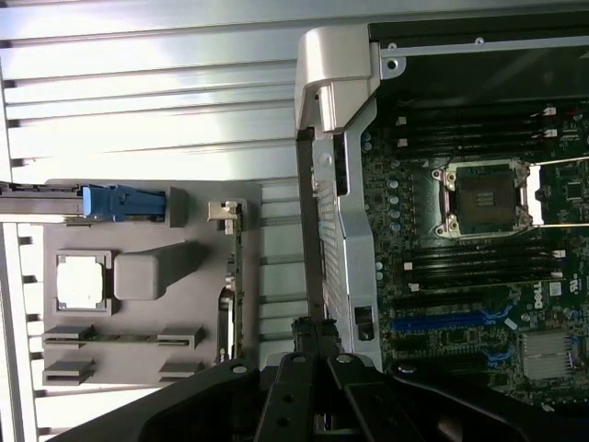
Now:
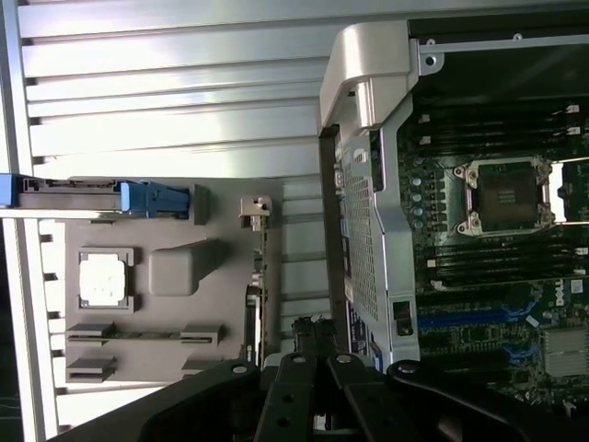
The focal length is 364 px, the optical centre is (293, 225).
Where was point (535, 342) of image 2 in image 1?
[513, 344]
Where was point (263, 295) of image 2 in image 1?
[236, 298]
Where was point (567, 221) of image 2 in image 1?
[545, 224]
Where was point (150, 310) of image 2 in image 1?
[128, 313]
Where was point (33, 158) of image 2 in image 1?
[12, 161]
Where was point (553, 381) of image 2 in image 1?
[532, 384]
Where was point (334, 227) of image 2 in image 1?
[311, 230]
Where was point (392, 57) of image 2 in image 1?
[353, 61]
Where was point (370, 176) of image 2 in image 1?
[334, 180]
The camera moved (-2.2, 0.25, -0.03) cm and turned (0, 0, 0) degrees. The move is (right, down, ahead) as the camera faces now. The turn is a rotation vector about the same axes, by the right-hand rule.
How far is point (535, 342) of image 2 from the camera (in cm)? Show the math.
In image 1: (513, 344)
Lens distortion: small
With the camera's turn undone = (513, 344) rotated by (0, 0, 0) degrees = (513, 344)
Shift in x = 513 - 535 = -22 px
Pixels from centre = 513 - 293 = 220 px
Depth = (focal length × move right - pixels from centre × move ahead) / shift = (364 × (-2.2) - 220 × (-0.03)) / (-22) = (-800.8 - (-6.6)) / (-22) = -794.2 / (-22) = 36.1 cm
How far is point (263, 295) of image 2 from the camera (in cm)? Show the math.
In image 1: (236, 298)
Lens distortion: small
With the camera's turn undone = (236, 298) rotated by (0, 0, 0) degrees = (236, 298)
Shift in x = 236 - 263 = -27 px
Pixels from centre = 236 - 293 = -57 px
Depth = (focal length × move right - pixels from centre × move ahead) / shift = (364 × (-2.2) - (-57) × (-0.03)) / (-27) = (-800.8 - 1.71) / (-27) = -802.51 / (-27) = 29.7 cm
